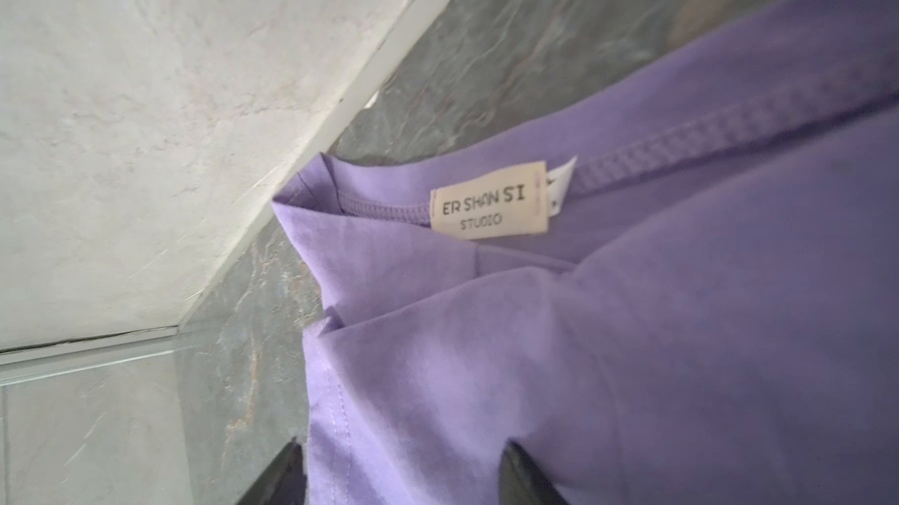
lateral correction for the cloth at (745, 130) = Right 6.2 centimeters
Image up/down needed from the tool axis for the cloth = Up
